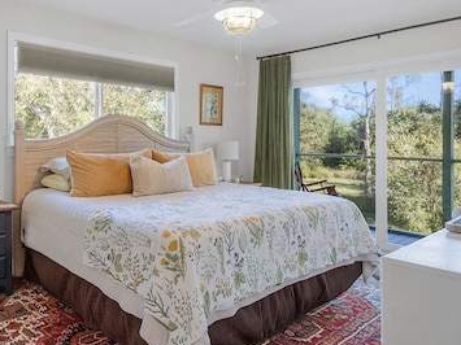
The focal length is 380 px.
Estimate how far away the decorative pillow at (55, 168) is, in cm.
336.3
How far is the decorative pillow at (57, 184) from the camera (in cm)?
331.4
